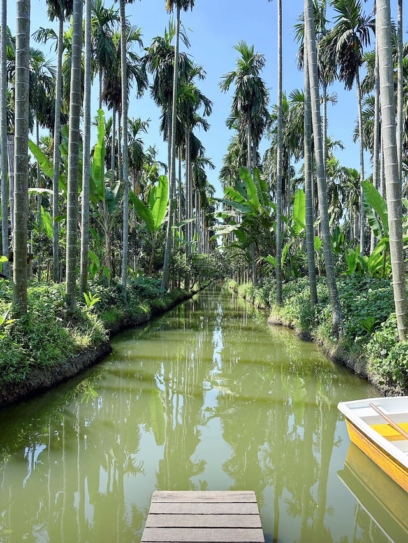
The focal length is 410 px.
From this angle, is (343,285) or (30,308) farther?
(343,285)

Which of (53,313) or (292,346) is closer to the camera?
(53,313)

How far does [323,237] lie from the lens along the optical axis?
10.7 m

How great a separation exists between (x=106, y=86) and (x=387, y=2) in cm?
1666

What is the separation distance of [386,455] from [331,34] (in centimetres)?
1747

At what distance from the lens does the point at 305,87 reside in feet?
43.2

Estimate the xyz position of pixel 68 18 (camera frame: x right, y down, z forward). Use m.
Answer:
(-4.78, -8.91, 14.30)

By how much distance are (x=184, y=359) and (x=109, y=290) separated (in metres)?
5.04

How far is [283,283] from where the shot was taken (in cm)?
1989

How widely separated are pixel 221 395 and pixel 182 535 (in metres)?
4.67

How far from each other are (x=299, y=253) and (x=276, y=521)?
18239 mm

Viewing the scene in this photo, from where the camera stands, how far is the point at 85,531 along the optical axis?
3.62 meters

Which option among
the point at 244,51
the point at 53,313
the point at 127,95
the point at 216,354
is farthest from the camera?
the point at 244,51

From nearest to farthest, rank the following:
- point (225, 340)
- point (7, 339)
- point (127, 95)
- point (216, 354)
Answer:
point (7, 339) → point (216, 354) → point (225, 340) → point (127, 95)

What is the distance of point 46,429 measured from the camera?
5.84 metres

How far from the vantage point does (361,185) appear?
1137 cm

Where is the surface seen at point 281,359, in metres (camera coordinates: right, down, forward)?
(1.99, 2.25, 10.43)

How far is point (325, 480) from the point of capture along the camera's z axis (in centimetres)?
461

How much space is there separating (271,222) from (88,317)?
38.9 feet

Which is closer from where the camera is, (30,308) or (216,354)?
(30,308)

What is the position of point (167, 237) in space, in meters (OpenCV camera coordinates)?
(-1.81, -1.71, 20.34)

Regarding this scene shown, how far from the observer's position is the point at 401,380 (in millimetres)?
6375

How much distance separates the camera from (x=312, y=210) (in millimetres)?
12570
